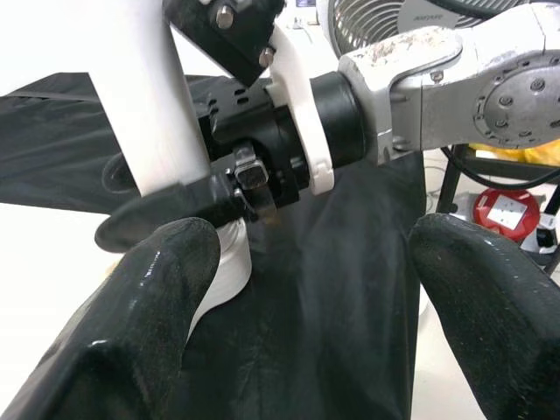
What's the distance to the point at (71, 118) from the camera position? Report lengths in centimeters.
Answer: Looks like 43.1 centimeters.
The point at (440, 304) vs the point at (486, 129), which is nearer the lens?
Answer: The point at (440, 304) is closer to the camera.
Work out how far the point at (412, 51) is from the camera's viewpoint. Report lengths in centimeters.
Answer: It's about 14.7 centimeters away.
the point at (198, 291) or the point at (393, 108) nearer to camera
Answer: The point at (198, 291), I think.
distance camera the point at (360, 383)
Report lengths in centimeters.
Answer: About 16.6 centimeters from the camera.
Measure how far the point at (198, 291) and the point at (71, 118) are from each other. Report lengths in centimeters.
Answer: Looks like 43.9 centimeters.
